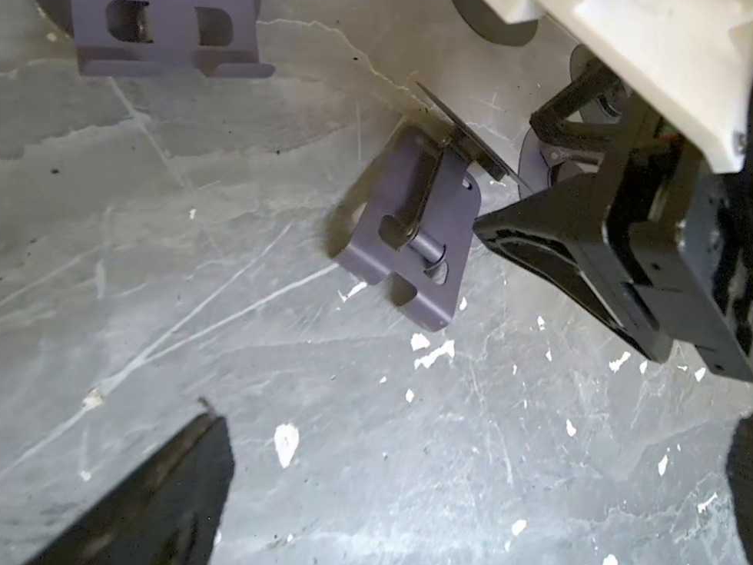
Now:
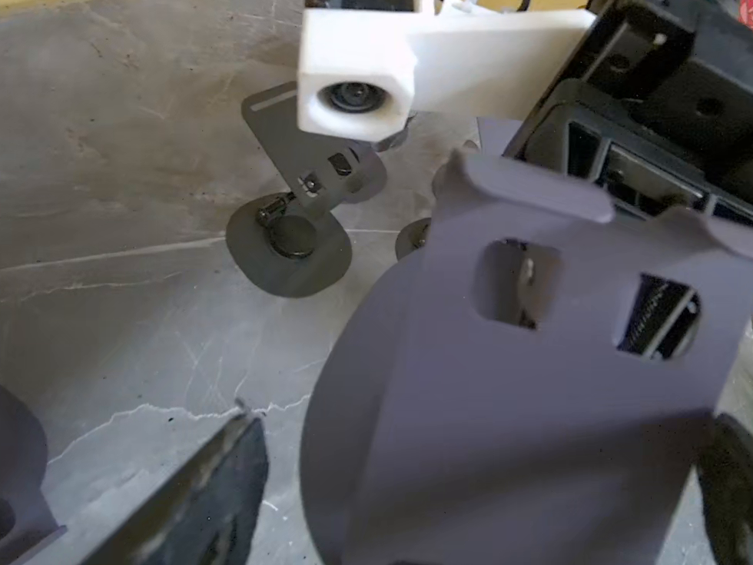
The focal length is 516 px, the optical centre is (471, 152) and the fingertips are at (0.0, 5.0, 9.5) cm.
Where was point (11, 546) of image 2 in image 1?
[225, 54]
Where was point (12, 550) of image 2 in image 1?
[225, 57]
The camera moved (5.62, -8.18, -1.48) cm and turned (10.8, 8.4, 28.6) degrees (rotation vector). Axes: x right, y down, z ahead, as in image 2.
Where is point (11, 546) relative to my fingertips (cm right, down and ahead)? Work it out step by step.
In image 1: (225, 54)
Lens distortion: small, but non-square pixels can throw off triangulation
Depth ≈ 19.2 cm
Right of the camera ≈ -17.2 cm
Down from the camera ≈ 13.8 cm
From the fingertips = (right, down, depth) - fingertips = (-17.2, 13.8, 19.2) - (0.0, 5.0, 9.5) = (-17.2, 8.8, 9.7) cm
Is that point where the fingertips would close? no
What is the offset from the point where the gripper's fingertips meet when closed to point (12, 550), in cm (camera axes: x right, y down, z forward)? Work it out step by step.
In image 1: (225, 57)
Lens distortion: small, but non-square pixels can throw off triangulation
Depth ≈ 19.1 cm
Right of the camera ≈ -17.0 cm
Down from the camera ≈ 13.8 cm
From the fingertips = (right, down, depth) - fingertips = (-17.0, 13.8, 19.1) - (0.0, 5.0, 9.5) = (-17.0, 8.8, 9.6) cm
Is that point where the fingertips would close? no
